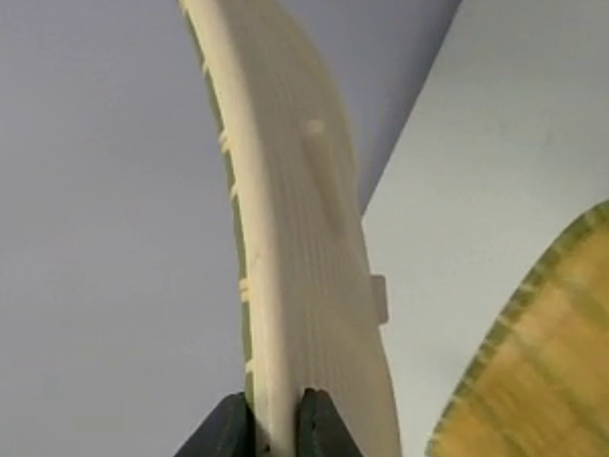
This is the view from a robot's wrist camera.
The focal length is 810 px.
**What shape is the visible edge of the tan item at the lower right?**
Curved, like an arc

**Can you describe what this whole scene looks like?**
Black gripper fingertips at the bottom hold a thin, curved cream-coloured item with green and cream stitching along its edge. A tan item with a green striped border is partly visible at the lower right. Behind them are plain pale grey and whitish surfaces.

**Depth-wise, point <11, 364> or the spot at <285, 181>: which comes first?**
The spot at <285, 181> is closer to the camera.

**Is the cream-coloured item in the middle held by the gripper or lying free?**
Held by the gripper

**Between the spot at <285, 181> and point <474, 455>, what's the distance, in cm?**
The distance is about 37.4 centimeters.

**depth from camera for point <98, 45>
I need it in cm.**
Its depth is about 62.1 centimeters.

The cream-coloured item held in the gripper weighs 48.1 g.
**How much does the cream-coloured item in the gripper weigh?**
The cream-coloured item in the gripper weighs 48.1 g.

